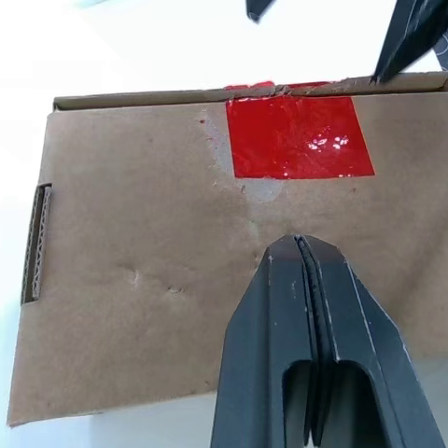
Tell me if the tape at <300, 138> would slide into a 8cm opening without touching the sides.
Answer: yes
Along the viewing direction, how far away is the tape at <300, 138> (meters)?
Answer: 0.115m or so.
